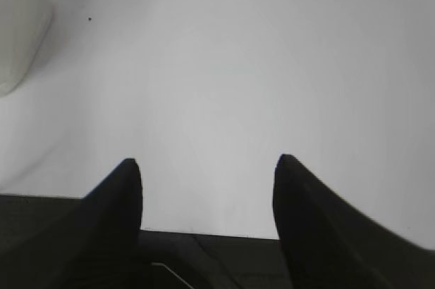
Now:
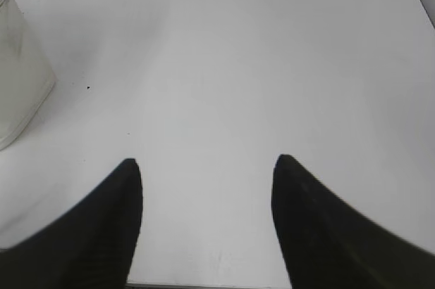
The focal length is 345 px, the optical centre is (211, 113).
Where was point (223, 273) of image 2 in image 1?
[237, 224]
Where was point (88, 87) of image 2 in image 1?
[89, 18]
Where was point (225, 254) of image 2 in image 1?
[239, 205]
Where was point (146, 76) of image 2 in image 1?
[154, 5]
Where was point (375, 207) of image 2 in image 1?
[399, 160]
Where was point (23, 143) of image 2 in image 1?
[29, 85]
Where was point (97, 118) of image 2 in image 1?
[103, 57]
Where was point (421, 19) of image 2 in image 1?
out of view
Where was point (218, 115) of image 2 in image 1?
[234, 54]
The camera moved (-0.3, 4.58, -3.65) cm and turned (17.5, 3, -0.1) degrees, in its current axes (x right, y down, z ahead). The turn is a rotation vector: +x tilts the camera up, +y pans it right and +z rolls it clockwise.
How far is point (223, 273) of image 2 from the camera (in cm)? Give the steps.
Same point in image 1: (237, 224)
Lens distortion: small
Without the rotation = (237, 224) rotated by (-17.5, -3, 0.1) degrees = (221, 357)
Disparity in y = 357 - 273 = 84 px
Pixels from centre = 357 - 113 = 244 px
Depth = (focal length * move down - pixels from centre * move ahead) / disparity = (345 * 4.58 - 244 * (-3.65)) / 84 = (1580.1 - (-890.6)) / 84 = 2470.7 / 84 = 29.4 cm
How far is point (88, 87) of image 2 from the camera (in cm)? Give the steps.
Same point in image 1: (89, 18)
Lens distortion: small
Without the rotation = (89, 18) rotated by (-17.5, -3, 0.1) degrees = (73, 125)
Disparity in y = 125 - 87 = 38 px
Pixels from centre = 125 - 113 = 12 px
Depth = (focal length * move down - pixels from centre * move ahead) / disparity = (345 * 4.58 - 12 * (-3.65)) / 38 = (1580.1 - (-43.8)) / 38 = 1623.9 / 38 = 42.7 cm
